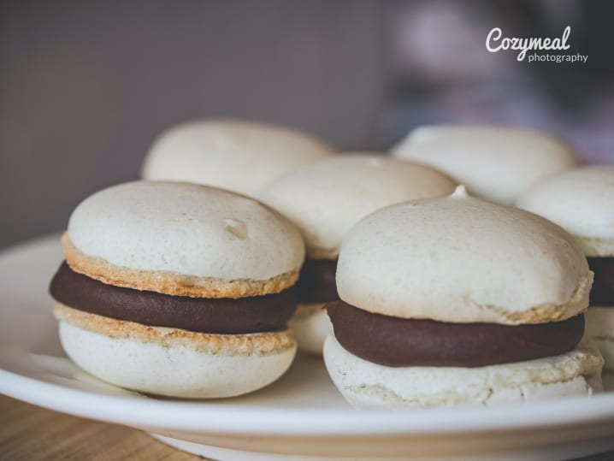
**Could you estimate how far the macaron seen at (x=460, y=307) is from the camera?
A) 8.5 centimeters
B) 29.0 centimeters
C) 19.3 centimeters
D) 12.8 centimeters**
C)

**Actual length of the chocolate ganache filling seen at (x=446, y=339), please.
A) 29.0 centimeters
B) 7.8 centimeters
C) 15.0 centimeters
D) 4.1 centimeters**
D)

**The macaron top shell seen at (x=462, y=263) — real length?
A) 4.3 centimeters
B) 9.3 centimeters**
A)

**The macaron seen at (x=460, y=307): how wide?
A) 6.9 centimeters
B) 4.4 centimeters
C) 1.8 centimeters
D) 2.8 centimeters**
B)

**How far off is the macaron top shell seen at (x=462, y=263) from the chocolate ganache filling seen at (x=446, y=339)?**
1.3 centimeters

